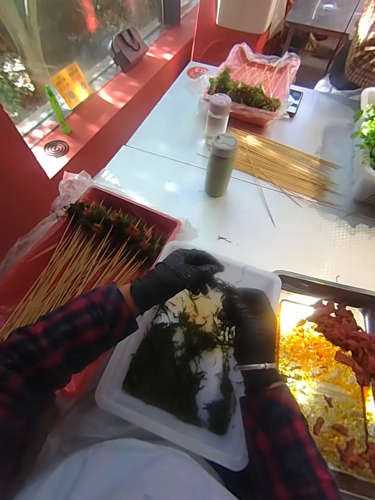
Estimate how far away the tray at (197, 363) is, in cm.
45.3
